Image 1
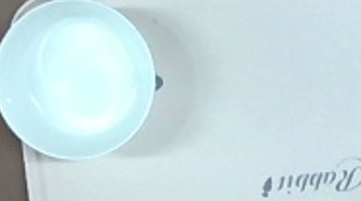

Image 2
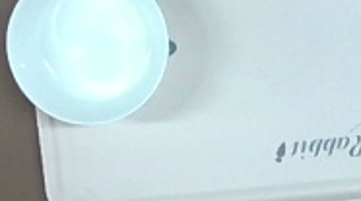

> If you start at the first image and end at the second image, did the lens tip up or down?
Down.
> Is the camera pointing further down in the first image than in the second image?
No.
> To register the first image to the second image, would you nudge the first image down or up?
Up.
